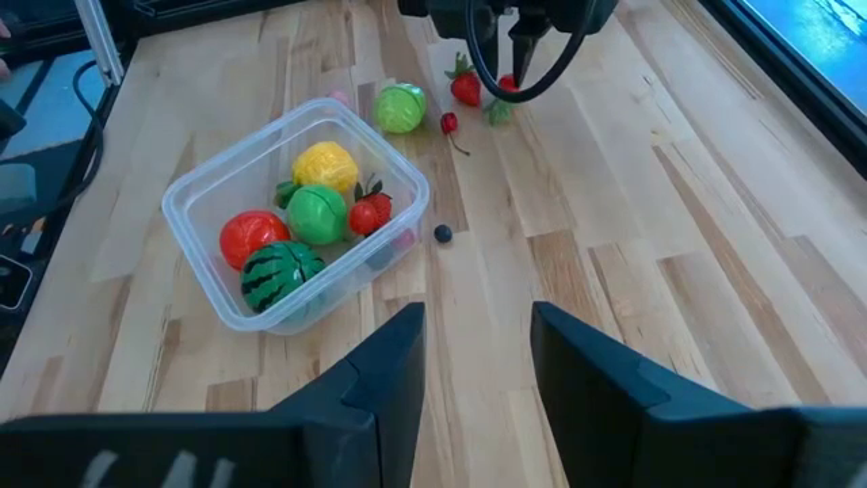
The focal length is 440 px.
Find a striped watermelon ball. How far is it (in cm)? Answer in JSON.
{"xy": [285, 263], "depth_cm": 32.1}
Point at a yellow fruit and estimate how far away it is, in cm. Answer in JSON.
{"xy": [327, 167], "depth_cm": 39.1}
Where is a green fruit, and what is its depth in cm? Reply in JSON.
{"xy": [401, 102], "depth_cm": 44.9}
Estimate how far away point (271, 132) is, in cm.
39.5
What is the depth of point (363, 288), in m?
0.37
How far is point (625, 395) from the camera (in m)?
0.06
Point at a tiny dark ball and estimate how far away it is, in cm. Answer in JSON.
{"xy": [440, 232], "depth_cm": 38.1}
